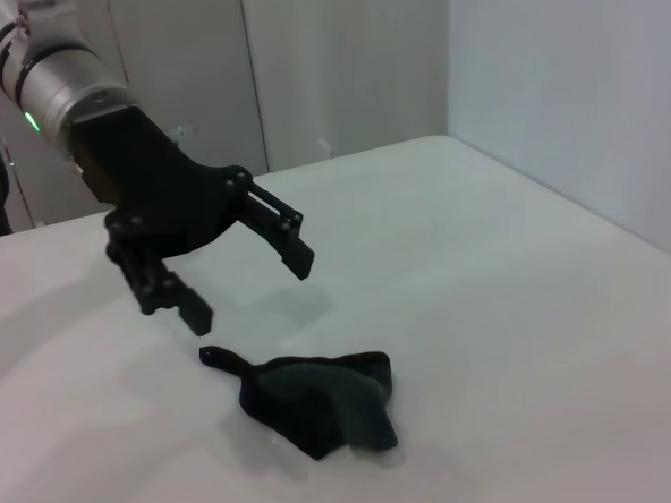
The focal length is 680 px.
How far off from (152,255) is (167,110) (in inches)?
67.74

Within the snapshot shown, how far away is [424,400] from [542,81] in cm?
37.5

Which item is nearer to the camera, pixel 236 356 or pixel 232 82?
pixel 236 356

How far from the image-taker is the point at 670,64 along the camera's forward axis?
20.84 inches

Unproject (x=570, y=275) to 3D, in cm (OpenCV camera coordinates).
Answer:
(19.4, 2.0, 56.4)

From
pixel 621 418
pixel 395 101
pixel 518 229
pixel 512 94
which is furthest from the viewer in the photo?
pixel 395 101

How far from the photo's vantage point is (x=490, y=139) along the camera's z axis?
777 mm

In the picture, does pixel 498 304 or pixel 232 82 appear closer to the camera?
pixel 498 304

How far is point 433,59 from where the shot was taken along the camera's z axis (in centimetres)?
117.3

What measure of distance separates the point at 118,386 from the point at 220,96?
5.463 feet

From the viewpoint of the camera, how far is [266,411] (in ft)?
1.431

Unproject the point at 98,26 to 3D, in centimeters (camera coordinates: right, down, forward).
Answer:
(-62.7, -59.6, 184.5)

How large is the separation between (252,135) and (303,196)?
145.1 centimetres

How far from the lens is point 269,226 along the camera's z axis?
0.421 meters

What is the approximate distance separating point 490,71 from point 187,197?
46.5cm

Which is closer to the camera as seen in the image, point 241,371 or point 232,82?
point 241,371

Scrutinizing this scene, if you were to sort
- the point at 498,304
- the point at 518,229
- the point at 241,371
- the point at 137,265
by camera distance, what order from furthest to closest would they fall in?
1. the point at 518,229
2. the point at 498,304
3. the point at 241,371
4. the point at 137,265

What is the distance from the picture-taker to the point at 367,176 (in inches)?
30.10

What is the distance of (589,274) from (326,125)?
1179mm

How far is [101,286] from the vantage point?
60.3 cm

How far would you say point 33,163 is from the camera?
1808mm

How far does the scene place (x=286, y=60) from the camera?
1.811 metres

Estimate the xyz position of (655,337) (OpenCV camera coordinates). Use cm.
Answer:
(22.8, 6.1, 48.9)
